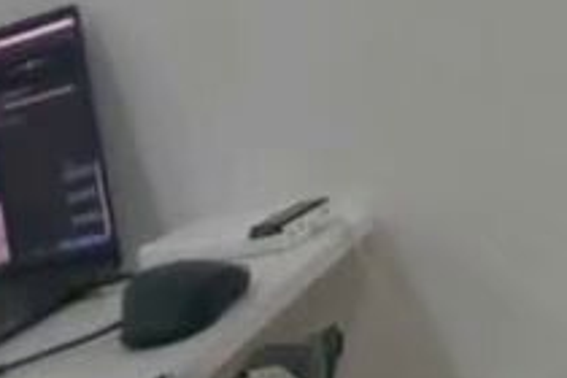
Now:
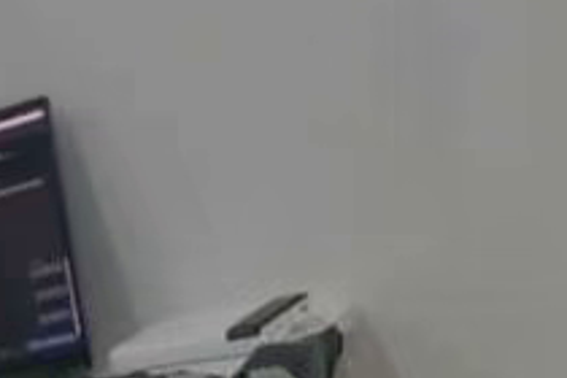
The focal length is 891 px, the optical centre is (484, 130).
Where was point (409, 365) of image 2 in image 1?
[426, 270]
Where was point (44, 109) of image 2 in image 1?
[74, 17]
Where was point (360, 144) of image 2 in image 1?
[382, 52]
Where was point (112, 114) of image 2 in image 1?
[140, 22]
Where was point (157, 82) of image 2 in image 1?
out of view
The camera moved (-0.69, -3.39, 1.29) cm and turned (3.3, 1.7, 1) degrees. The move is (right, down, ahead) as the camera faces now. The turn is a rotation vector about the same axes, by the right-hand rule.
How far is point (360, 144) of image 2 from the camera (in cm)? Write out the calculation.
Same point in image 1: (382, 52)
Lens distortion: small
With the camera's turn undone = (382, 52) rotated by (-3.3, -1.7, -1) degrees = (355, 105)
Disparity in y = 105 - 144 = -39 px
Pixels from centre = 105 - 130 = -25 px
Depth = (focal length * move down - pixels from centre * move ahead) / disparity = (891 * (-3.39) - (-25) * 1.29) / (-39) = (-3020.49 - (-32.25)) / (-39) = -2988.24 / (-39) = 76.6 cm
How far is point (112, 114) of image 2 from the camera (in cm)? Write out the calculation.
Same point in image 1: (140, 22)
Lens distortion: small
With the camera's turn undone = (140, 22) rotated by (-3.3, -1.7, -1) degrees = (110, 79)
Disparity in y = 79 - 114 = -35 px
Pixels from centre = 79 - 130 = -51 px
Depth = (focal length * move down - pixels from centre * move ahead) / disparity = (891 * (-3.39) - (-51) * 1.29) / (-35) = (-3020.49 - (-65.79)) / (-35) = -2954.7 / (-35) = 84.4 cm
